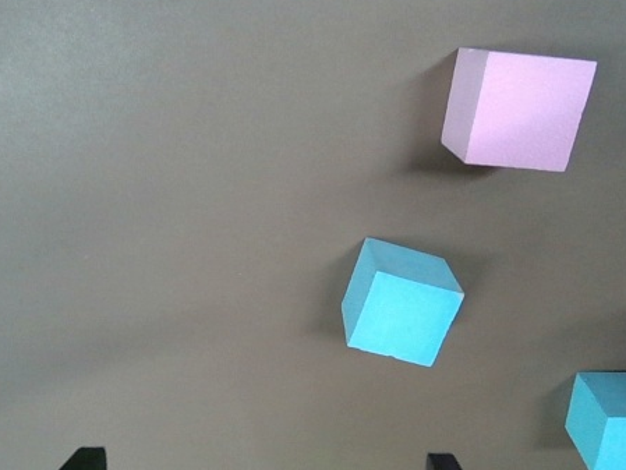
1. what is distance between the surface at (165, 85) and the surface at (590, 173)
(in millimeters)
294mm
2. what is distance between the surface at (45, 446) and the surface at (168, 360)
(in millimeters)
150mm
3. what is distance between the surface at (340, 209) and the surface at (247, 307)
(in millimeters)
105mm
4. Give the depth of the surface at (590, 173) relative to the camera. (in millimeters)
382mm
5. Is distance camera to the surface at (589, 257) smaller than 300mm? Write 1 for yes and 0 for no.
0
